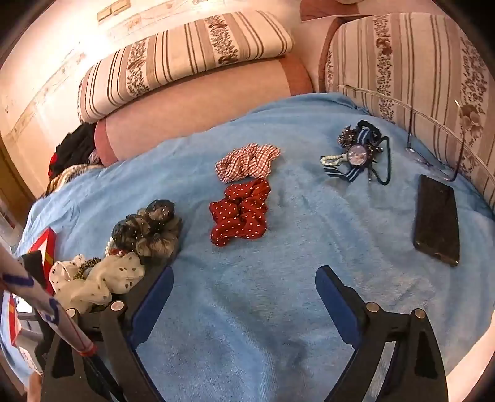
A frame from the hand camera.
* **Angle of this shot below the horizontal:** 43 deg
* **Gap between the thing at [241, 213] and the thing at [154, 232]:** 4.6cm
